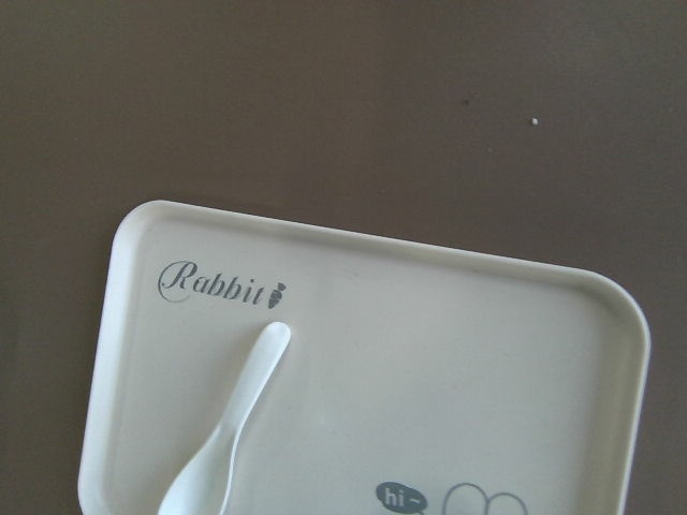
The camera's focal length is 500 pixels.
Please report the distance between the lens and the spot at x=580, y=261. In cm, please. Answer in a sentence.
The camera is separated from the spot at x=580, y=261 by 25.3 cm.
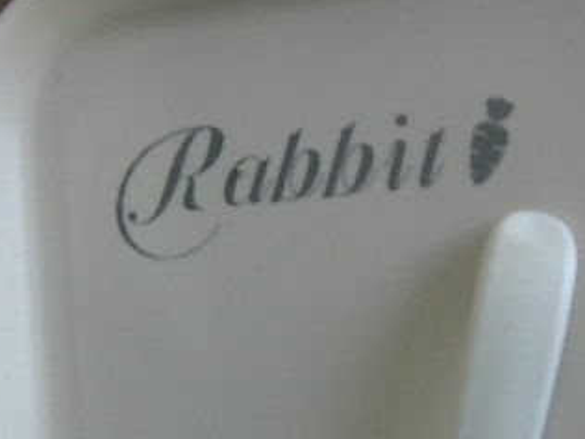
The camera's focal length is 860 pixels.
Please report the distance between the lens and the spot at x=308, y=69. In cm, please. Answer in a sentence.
The camera is separated from the spot at x=308, y=69 by 17.8 cm.
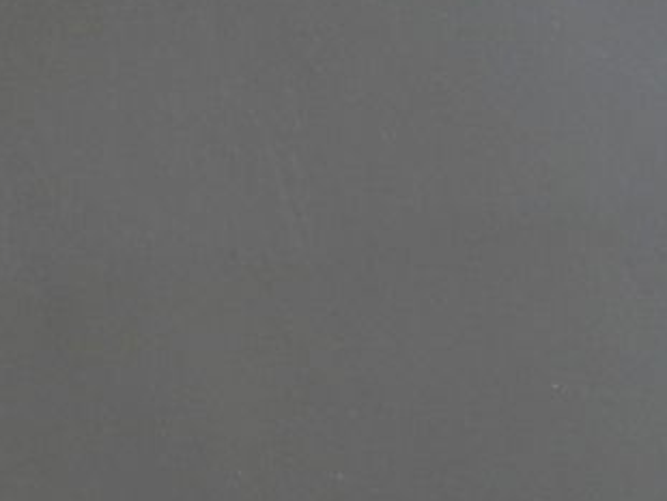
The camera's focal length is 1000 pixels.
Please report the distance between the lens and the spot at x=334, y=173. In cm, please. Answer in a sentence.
The camera is separated from the spot at x=334, y=173 by 31.0 cm.
